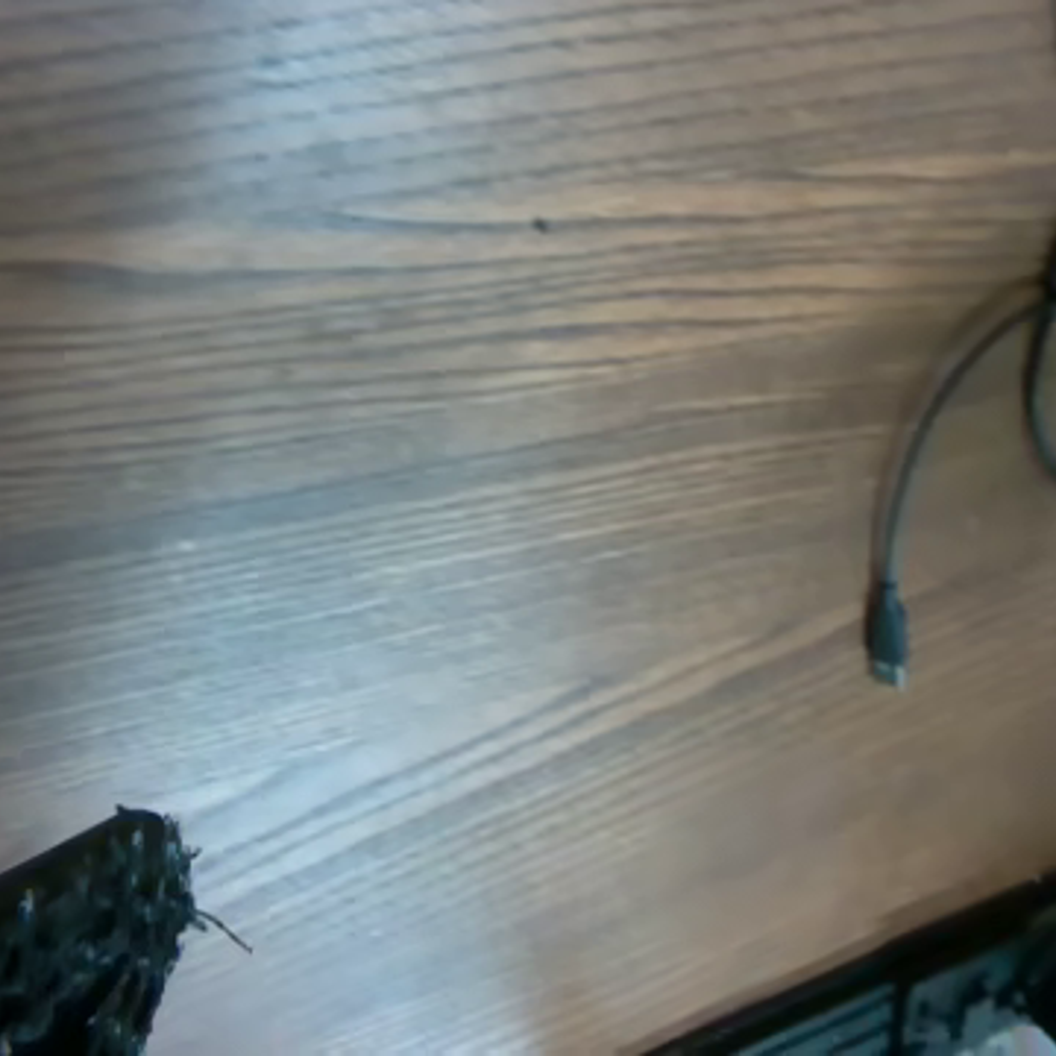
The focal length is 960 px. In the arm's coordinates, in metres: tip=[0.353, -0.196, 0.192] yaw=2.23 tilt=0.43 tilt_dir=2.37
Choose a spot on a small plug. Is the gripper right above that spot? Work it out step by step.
Small plug: at (884, 602)
Spot straight below the gripper: (345, 393)
Error right in the picture ≈ 0.193 m
Error up in the picture ≈ -0.102 m
Picture right, in the arm's axes = (cos(yaw), sin(yaw)) = (cos(2.23), sin(2.23)) = (-0.612, 0.790)
Picture up, in the arm's axes = (-sin(yaw), cos(yaw)) = (-0.790, -0.612)
Move = error right × picture right + error up × picture up = 0.193 × (-0.612, 0.790) + (-0.102) × (-0.790, -0.612) = (-0.038, 0.215) m
New position = tip + move = (0.353, -0.196) + (-0.038, 0.215) = (0.315, 0.019) m
Length of the move = √((-0.038)² + 0.215²) = 0.218 m
Lined up (within 0.02 m)? 0.218 ≥ 0.02, so no
